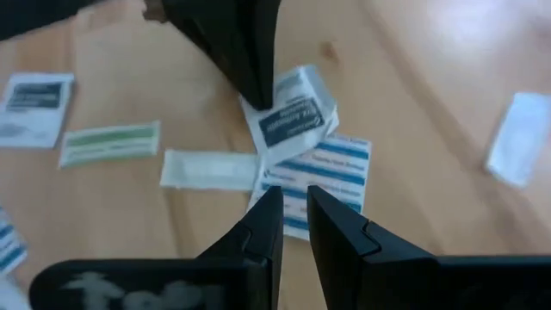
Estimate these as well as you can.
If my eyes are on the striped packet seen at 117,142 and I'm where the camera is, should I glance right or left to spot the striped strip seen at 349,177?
right
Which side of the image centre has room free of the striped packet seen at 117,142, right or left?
right
